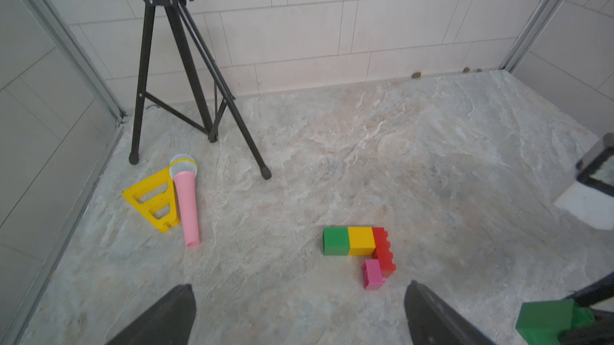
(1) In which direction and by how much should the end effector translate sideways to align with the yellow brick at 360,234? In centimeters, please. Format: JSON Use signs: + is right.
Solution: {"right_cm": 9.2}
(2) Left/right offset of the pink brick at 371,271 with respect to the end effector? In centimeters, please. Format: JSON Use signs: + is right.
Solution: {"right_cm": 10.0}
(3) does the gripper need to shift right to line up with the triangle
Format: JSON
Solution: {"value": false}
